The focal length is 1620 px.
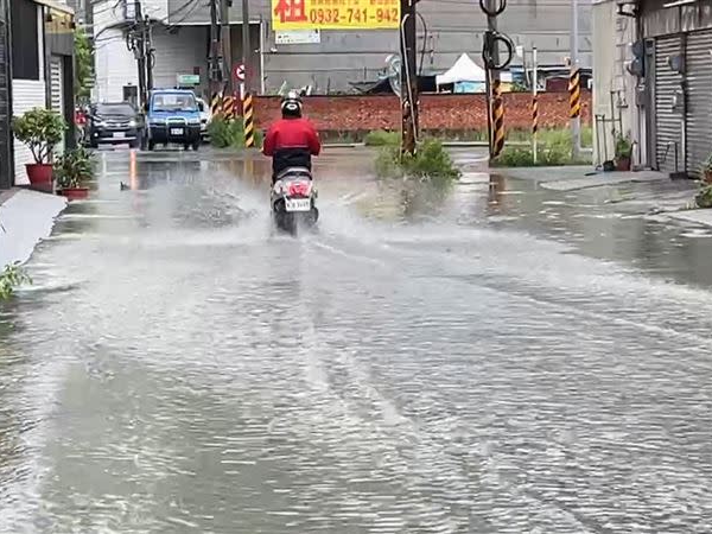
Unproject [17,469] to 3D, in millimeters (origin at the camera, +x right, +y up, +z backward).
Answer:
(-1647, -984, -7846)

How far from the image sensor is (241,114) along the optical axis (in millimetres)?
60604

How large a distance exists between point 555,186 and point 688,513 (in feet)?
76.8

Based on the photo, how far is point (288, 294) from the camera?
14.3 meters

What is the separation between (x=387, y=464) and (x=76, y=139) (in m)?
32.7

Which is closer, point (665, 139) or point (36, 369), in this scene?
point (36, 369)

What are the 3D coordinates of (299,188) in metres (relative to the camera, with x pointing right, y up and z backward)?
(-0.73, 1.02, -20.89)

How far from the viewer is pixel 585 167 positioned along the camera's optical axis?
3673 centimetres

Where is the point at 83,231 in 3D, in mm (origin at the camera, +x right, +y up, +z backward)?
(-3539, 455, -21001)

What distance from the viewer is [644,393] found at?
957cm

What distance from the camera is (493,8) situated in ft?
128

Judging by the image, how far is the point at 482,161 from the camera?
42401 mm

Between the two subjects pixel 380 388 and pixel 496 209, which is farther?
pixel 496 209

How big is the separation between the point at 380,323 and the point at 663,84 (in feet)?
64.1

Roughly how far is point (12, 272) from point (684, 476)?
721cm

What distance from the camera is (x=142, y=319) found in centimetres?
1287

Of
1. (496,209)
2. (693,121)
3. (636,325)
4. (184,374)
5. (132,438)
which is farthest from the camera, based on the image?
(693,121)

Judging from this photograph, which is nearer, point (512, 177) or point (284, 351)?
point (284, 351)

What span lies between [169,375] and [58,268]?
259 inches

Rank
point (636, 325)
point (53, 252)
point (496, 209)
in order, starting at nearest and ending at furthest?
point (636, 325) → point (53, 252) → point (496, 209)

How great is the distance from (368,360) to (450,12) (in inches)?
2589

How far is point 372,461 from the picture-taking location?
26.0 feet

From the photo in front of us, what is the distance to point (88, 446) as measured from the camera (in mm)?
8322
